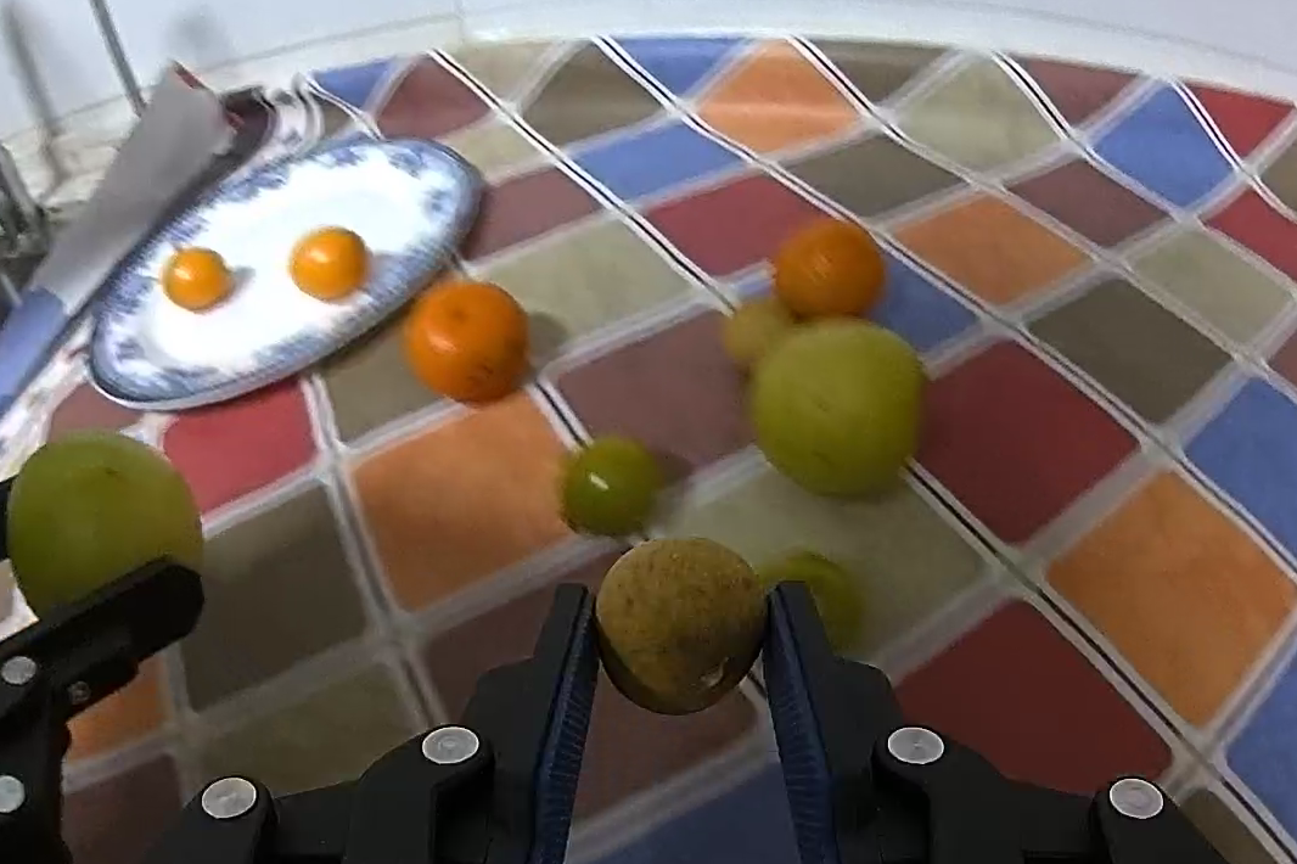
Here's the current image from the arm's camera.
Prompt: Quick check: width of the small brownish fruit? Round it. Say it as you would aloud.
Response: Three centimetres.

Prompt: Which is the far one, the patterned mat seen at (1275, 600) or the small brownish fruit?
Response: The patterned mat.

